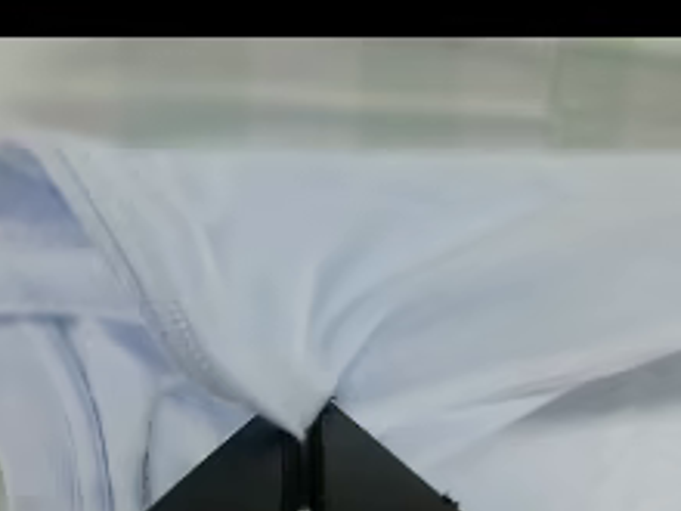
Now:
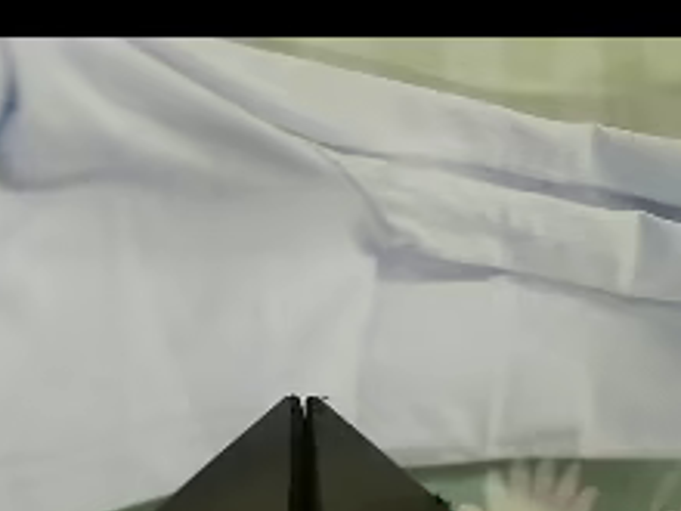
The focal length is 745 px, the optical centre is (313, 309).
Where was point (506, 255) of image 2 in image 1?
out of view
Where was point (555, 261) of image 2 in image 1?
out of view
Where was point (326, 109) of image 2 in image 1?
out of view
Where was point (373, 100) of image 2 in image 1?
out of view
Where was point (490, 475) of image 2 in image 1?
out of view
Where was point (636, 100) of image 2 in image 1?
out of view
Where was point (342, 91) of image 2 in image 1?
out of view
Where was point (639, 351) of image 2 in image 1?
out of view
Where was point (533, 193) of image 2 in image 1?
out of view
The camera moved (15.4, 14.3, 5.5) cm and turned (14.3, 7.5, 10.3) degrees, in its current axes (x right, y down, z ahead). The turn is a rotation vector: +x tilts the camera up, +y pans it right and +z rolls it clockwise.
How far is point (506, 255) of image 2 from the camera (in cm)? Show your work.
Same point in image 1: out of view, so can't triangulate
Depth by eye ≈ 37.7 cm
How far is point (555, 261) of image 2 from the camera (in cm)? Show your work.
Same point in image 1: out of view, so can't triangulate
Depth by eye ≈ 39.7 cm
